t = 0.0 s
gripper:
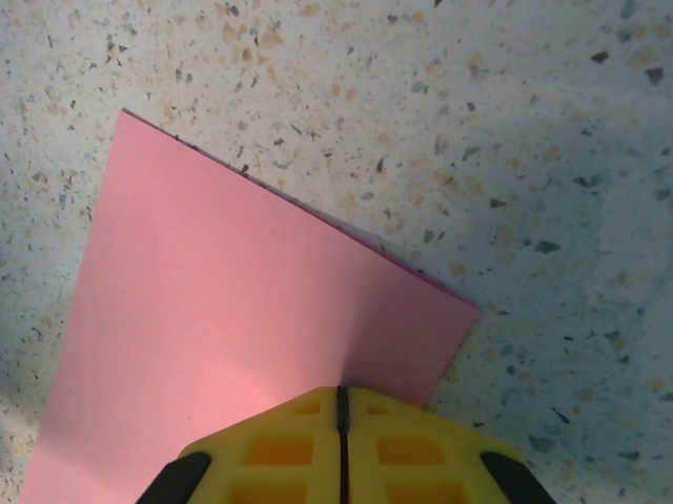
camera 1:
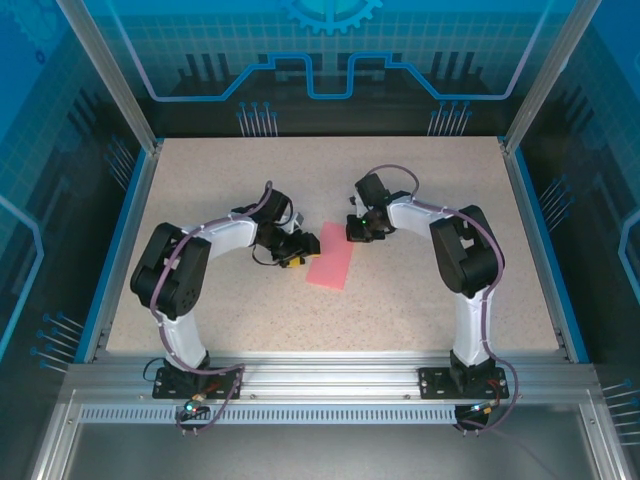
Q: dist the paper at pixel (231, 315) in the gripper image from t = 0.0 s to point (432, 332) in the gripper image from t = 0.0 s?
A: 49 millimetres
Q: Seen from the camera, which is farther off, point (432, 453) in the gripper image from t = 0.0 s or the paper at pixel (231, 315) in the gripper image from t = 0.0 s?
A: the paper at pixel (231, 315) in the gripper image from t = 0.0 s
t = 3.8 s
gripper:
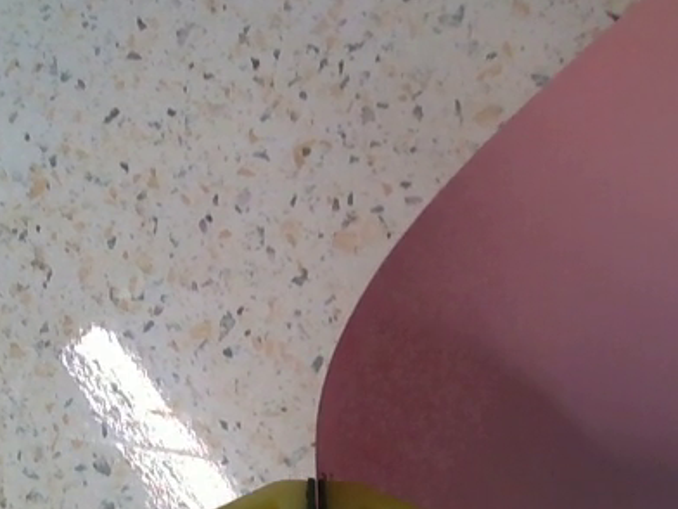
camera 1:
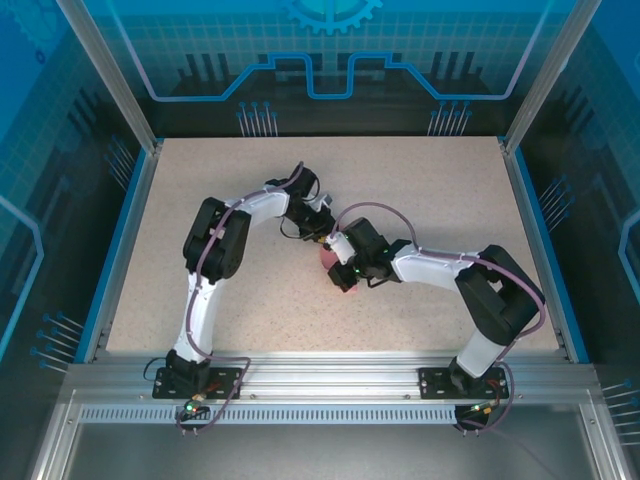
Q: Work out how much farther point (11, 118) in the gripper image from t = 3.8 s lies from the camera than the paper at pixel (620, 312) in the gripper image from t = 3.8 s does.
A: 56 millimetres
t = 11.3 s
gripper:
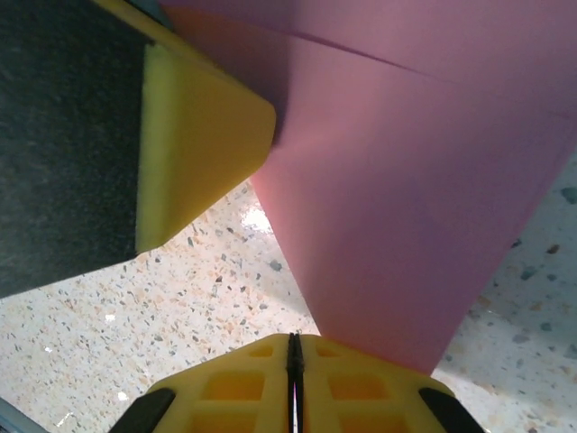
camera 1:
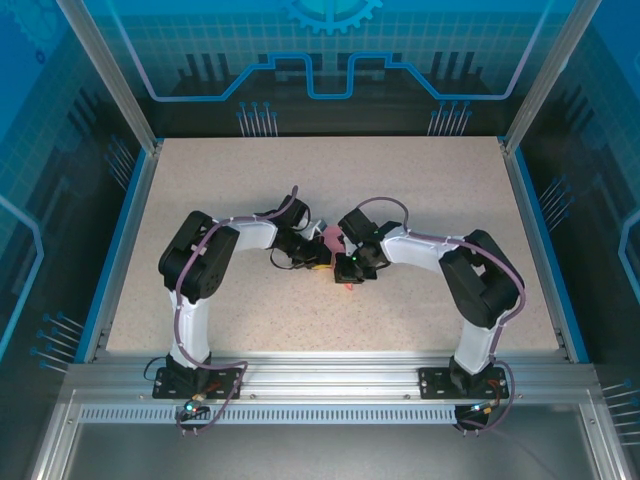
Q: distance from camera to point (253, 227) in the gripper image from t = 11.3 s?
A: 101 millimetres
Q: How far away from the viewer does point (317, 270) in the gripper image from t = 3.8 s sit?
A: 134 millimetres
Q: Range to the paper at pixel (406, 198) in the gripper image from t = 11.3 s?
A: 78 millimetres
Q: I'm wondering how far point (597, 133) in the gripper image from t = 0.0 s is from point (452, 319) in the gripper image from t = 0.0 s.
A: 42 millimetres
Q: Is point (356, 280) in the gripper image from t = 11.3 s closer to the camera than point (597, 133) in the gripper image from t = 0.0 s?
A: no
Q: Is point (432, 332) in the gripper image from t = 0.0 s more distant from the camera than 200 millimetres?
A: no
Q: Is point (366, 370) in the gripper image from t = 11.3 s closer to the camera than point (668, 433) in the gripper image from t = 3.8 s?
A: yes
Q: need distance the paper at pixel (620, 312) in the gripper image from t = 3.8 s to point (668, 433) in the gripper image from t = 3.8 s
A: 19 millimetres
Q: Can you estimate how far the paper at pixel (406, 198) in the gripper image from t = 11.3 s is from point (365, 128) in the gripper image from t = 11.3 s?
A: 18 millimetres
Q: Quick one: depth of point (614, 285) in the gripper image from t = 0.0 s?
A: 71 millimetres
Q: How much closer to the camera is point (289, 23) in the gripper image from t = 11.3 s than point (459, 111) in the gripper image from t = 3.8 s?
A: 54 millimetres
